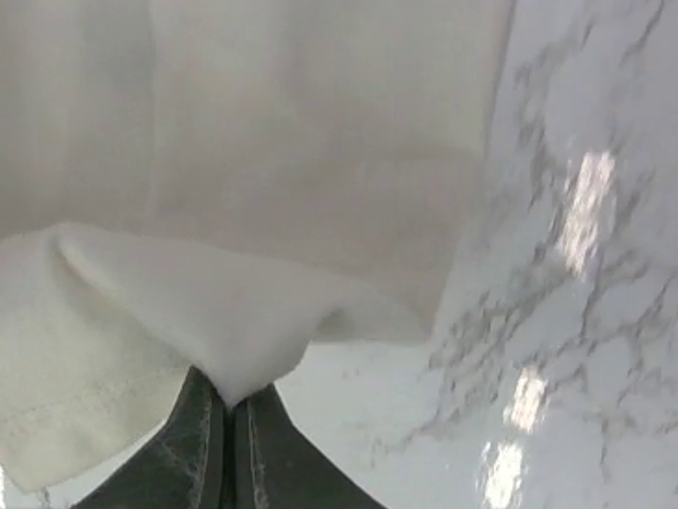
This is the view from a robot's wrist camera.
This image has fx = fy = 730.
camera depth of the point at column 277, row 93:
8.6 inches
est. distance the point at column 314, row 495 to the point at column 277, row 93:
6.2 inches
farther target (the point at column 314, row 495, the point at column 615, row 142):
the point at column 615, row 142
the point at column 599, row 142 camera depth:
8.2 inches
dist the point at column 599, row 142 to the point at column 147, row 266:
5.2 inches
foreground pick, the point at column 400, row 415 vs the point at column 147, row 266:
the point at column 147, row 266
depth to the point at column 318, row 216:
8.7 inches
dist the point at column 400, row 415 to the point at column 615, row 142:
4.1 inches
